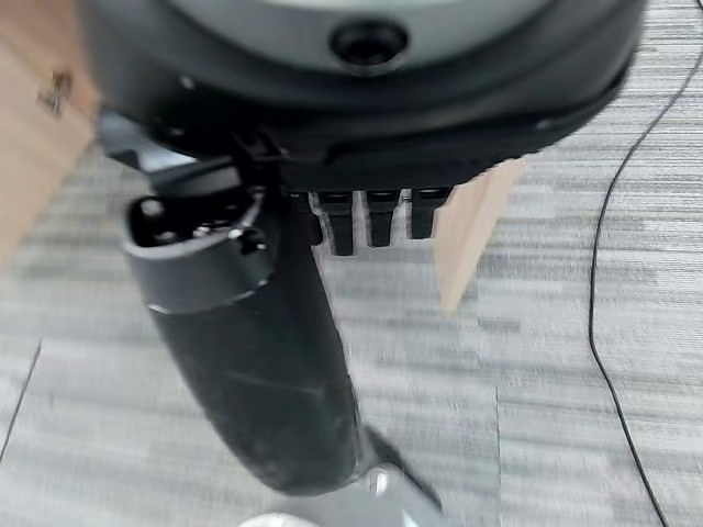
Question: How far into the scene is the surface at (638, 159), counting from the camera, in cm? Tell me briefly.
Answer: The range from the camera to the surface at (638, 159) is 65.1cm.

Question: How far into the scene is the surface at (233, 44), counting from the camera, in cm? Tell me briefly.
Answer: The range from the camera to the surface at (233, 44) is 4.2cm.

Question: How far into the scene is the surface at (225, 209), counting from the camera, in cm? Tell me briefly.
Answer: The range from the camera to the surface at (225, 209) is 6.5cm.

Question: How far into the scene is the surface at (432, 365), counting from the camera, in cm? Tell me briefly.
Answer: The range from the camera to the surface at (432, 365) is 58.2cm.

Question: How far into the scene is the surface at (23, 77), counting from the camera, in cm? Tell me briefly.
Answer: The range from the camera to the surface at (23, 77) is 67.5cm.

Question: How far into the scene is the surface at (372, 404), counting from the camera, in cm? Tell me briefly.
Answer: The range from the camera to the surface at (372, 404) is 57.7cm.

